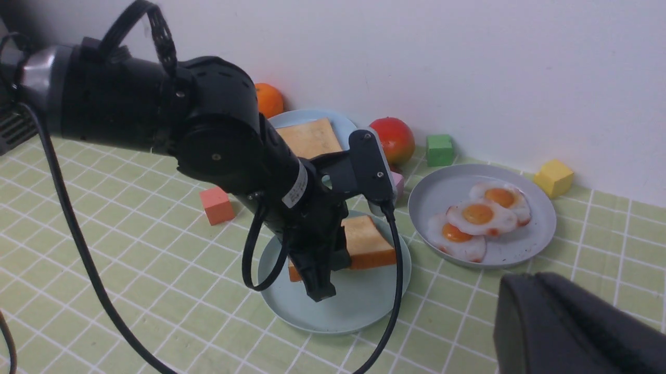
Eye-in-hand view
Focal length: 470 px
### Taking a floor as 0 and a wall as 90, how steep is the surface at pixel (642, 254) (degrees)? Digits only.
0

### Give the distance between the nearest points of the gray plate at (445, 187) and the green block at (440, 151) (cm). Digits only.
2.1

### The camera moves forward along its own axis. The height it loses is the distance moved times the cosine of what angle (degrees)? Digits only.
48

